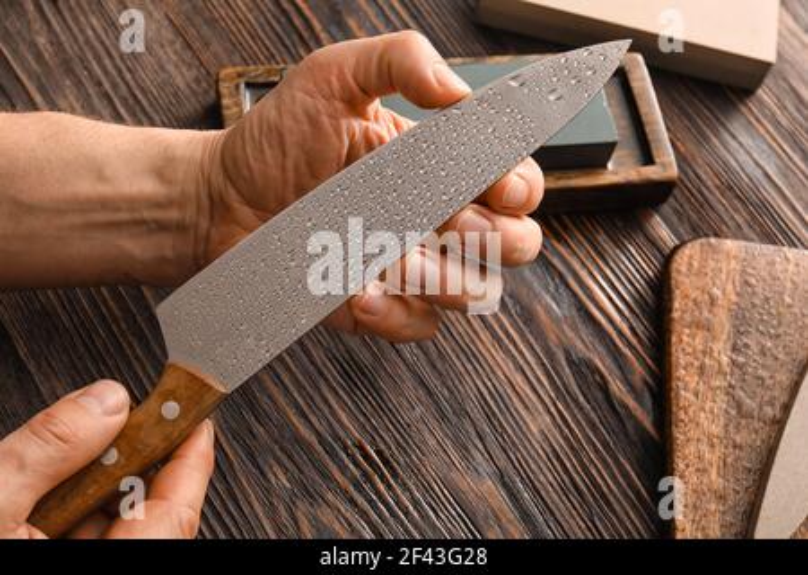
| distance the knife seen at [277, 257] to the wooden knife handle seen at [131, 448] | 101 millimetres |
| length estimate for the knife seen at [277, 257] | 319 millimetres |
| breadth of the knife seen at [277, 257] | 44 millimetres |
| the knife seen at [277, 257] camera range | 586 millimetres |
